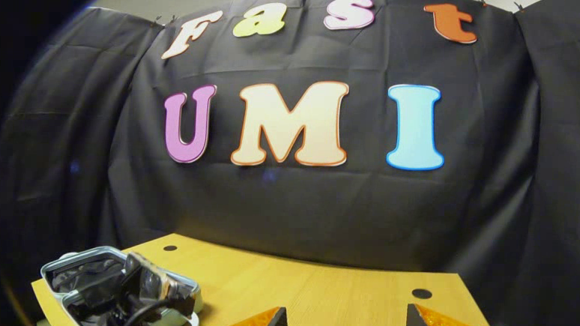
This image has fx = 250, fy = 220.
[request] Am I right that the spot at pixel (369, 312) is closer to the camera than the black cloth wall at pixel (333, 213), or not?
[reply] yes
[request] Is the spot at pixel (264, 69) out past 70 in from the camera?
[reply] no
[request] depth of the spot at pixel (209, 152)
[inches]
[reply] about 32.9 in
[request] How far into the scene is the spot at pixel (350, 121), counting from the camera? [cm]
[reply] about 72.6 cm
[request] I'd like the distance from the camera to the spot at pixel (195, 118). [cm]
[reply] about 85.1 cm
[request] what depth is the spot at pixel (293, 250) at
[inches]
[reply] about 29.5 in
